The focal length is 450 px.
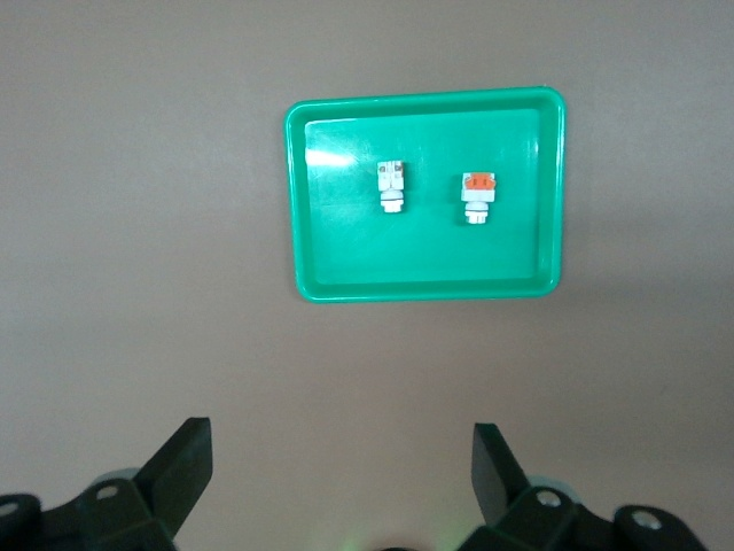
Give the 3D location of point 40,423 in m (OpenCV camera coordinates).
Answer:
(-0.507, 0.219, 0.677)

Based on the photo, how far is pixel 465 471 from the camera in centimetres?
65.0

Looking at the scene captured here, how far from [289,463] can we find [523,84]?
0.61 metres

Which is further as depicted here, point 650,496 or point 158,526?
point 650,496

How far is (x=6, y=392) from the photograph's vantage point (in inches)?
26.35

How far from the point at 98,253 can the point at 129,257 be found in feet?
0.15

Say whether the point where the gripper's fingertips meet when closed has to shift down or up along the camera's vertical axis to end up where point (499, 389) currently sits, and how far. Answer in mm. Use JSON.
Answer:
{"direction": "down", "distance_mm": 91}

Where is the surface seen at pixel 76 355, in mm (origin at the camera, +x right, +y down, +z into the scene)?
(-434, 110, 649)

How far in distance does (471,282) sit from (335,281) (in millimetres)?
182

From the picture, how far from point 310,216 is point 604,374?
0.46 meters

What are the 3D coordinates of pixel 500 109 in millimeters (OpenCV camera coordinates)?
(160, -210, 544)

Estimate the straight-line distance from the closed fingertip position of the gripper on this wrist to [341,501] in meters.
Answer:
0.58

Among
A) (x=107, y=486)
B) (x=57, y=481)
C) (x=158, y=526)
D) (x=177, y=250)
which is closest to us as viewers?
(x=158, y=526)

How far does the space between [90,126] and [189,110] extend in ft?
0.45

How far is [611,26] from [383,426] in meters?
0.59

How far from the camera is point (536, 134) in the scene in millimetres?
548

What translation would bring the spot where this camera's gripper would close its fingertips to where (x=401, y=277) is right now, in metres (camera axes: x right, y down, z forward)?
(0.052, -0.067, 0.431)

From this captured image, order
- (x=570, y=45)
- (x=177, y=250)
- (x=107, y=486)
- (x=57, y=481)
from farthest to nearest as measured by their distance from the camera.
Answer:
(x=57, y=481) > (x=177, y=250) > (x=570, y=45) > (x=107, y=486)

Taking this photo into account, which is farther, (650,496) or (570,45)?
(650,496)

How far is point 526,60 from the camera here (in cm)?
53.1

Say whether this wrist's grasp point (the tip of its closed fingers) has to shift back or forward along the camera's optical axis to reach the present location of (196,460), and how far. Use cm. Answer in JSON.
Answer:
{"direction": "back", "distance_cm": 2.6}

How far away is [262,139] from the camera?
0.57 metres

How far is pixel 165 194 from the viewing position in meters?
0.59

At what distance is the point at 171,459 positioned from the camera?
0.399 feet

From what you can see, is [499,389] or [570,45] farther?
[499,389]

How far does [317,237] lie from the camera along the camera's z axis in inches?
23.29

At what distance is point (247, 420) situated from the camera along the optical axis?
0.66 m
